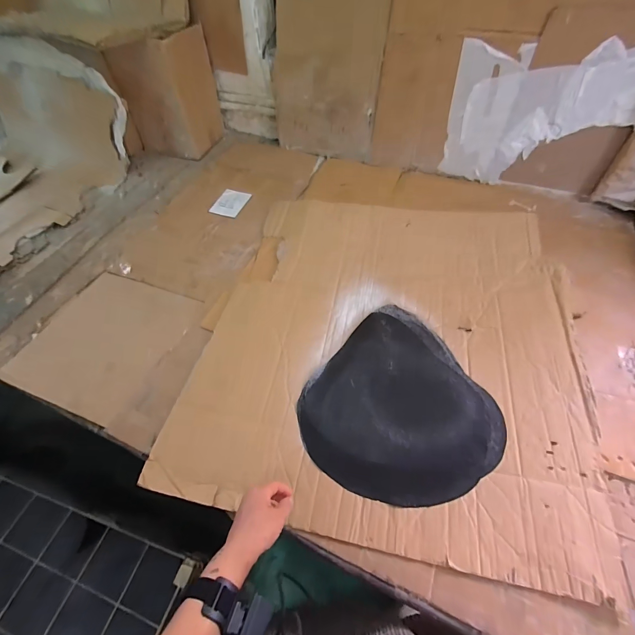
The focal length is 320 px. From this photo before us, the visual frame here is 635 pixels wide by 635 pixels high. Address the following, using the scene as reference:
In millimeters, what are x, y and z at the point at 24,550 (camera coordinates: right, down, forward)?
(-575, 458, 631)

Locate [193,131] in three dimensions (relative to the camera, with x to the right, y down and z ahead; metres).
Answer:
(-0.471, -0.710, 1.226)

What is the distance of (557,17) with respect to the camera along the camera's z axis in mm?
802

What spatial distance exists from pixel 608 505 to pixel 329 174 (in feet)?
3.724

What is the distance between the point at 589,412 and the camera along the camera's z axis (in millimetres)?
606

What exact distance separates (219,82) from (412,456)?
150.2 centimetres

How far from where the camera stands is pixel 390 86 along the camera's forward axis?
41.26 inches

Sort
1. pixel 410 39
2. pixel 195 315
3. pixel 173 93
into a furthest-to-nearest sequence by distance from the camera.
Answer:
pixel 173 93, pixel 410 39, pixel 195 315

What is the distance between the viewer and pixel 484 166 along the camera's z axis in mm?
1083

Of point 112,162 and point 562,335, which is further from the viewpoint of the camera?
point 112,162

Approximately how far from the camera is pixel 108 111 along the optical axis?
1107mm

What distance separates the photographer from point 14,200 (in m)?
1.100

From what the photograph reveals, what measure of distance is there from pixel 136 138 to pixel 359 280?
3.646ft

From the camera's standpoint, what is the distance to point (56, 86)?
1136 millimetres

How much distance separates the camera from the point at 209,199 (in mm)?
1115

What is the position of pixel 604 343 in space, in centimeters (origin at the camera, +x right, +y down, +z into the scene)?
(62.8, 5.8, 70.2)

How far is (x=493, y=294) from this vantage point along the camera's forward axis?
0.799 metres

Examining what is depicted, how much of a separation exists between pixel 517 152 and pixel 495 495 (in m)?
1.008

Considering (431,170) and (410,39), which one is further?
(431,170)

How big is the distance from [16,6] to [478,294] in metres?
2.120

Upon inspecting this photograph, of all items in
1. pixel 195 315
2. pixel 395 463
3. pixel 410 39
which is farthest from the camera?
pixel 410 39

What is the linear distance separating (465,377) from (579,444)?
0.212 meters
